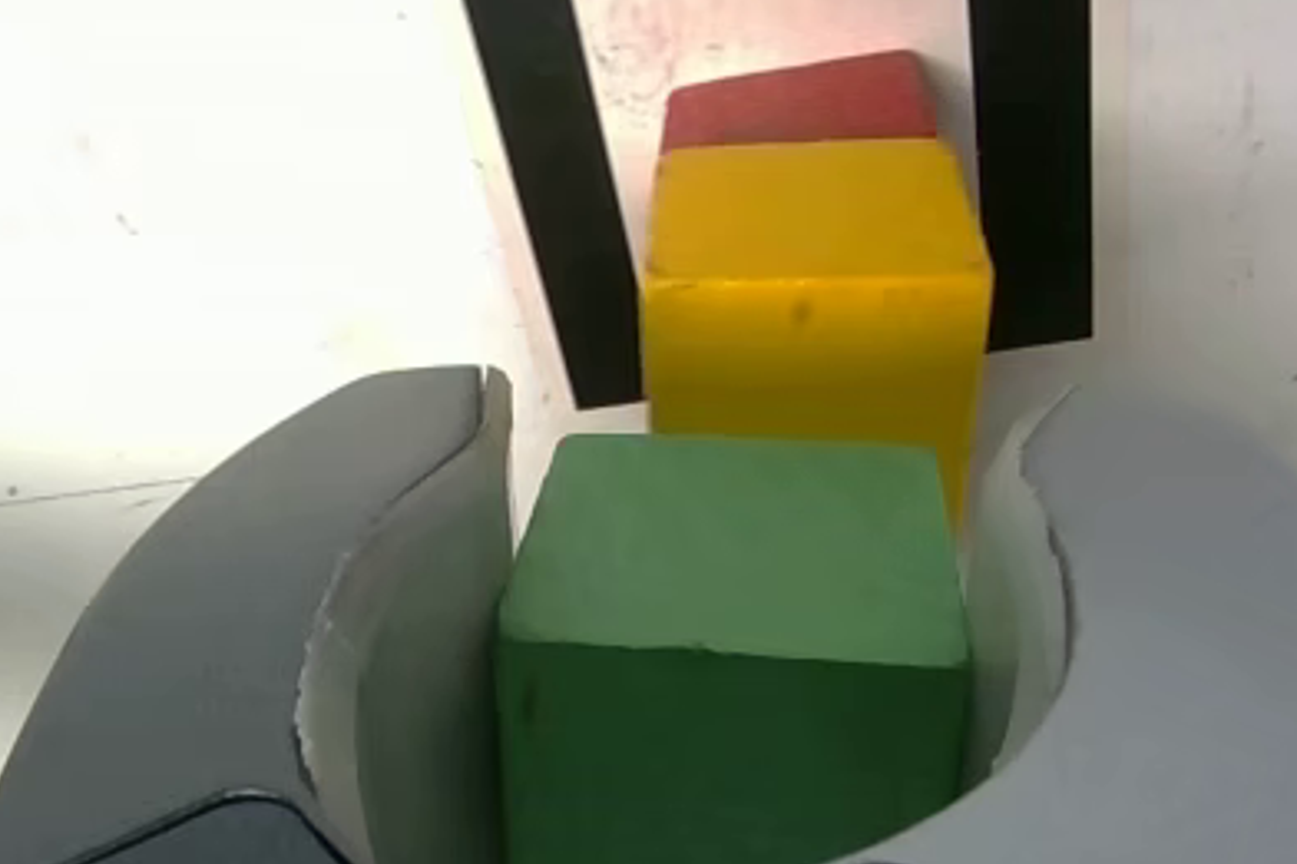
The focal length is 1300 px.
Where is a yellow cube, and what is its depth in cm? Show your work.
Location: (818, 269)
Edges: (642, 291), (983, 334)
Apparent size = sqrt((983 - 642)^2 + (334 - 291)^2) = 344 px
Physical size ≈ 3.9 cm
Distance from the camera = focal length * physical size / apparent size = 1300 * 3.9 / 344 = 14.7 cm
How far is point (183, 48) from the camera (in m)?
0.23
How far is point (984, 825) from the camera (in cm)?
6.3
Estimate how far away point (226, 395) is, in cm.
27.3
